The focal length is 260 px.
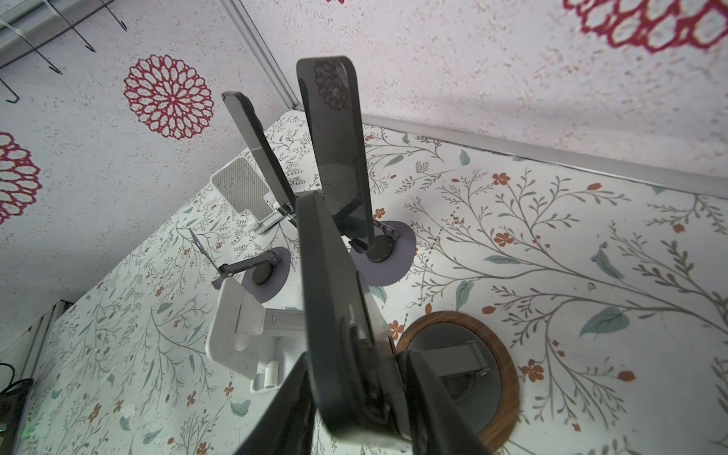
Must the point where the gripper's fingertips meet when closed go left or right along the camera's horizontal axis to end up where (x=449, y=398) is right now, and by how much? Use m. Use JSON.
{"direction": "right", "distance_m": 0.025}

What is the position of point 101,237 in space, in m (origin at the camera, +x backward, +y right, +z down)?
(-0.607, -0.624, 0.038)

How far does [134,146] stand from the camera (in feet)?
1.93

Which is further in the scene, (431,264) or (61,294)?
(61,294)

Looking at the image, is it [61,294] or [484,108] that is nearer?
[484,108]

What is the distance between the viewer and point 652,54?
8.09 inches

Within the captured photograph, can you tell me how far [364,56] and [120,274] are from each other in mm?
659

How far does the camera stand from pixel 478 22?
278mm

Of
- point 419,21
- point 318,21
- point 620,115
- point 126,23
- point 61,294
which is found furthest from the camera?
point 61,294

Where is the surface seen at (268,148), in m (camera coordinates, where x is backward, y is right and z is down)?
(-0.263, -0.096, -0.070)

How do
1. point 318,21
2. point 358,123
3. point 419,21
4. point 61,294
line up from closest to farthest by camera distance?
point 358,123 → point 419,21 → point 318,21 → point 61,294

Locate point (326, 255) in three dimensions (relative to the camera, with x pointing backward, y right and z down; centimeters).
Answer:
(-7.2, -1.0, 0.9)

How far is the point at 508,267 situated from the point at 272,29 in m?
0.67

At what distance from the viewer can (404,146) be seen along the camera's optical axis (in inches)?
15.55

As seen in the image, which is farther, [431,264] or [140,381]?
[140,381]

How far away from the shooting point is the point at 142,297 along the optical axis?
45.9 cm

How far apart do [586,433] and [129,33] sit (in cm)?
86.7

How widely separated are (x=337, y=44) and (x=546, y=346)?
1.662 ft

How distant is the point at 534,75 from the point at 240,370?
0.39 meters

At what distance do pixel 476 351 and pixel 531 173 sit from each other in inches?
7.61

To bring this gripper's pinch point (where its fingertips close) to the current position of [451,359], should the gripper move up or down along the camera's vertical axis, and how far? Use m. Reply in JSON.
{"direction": "down", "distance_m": 0.040}

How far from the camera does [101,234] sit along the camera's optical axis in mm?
605

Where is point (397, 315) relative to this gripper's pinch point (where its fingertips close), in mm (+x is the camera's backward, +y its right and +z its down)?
(-152, 35, 35)

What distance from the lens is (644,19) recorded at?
0.20m

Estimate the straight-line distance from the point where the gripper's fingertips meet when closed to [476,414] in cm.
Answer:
13.4

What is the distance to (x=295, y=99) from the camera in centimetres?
75.2

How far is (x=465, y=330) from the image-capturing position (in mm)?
209
